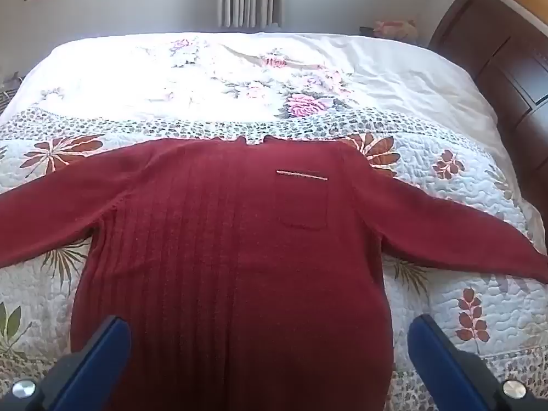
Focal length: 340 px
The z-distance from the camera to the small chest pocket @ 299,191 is 52 cm.
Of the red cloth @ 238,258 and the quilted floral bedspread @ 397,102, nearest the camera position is the red cloth.
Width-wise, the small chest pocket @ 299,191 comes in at 8 cm.
